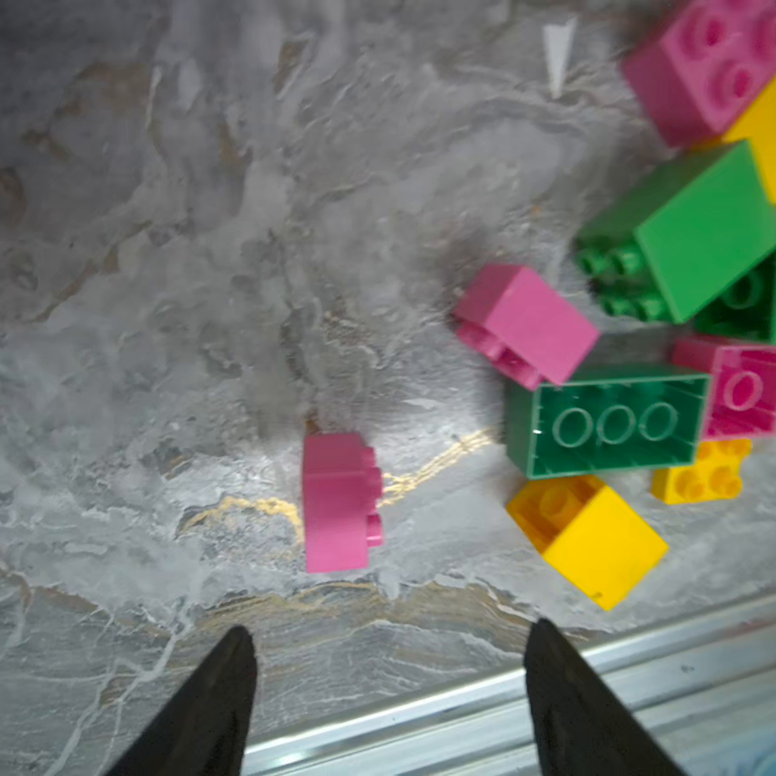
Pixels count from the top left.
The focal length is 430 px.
Which way the pink brick at (343,480) moves to reach the pink lego at (524,327), left or right in the image: right.
In the camera's frame, moving the pink brick at (343,480) to where the green lego at (692,224) is takes 10.0 cm to the right, 6.9 cm up and 0.4 cm back.
Looking at the image, the pink lego at (524,327) is positioned relative to the pink brick at (343,480) in this vertical direction: up.
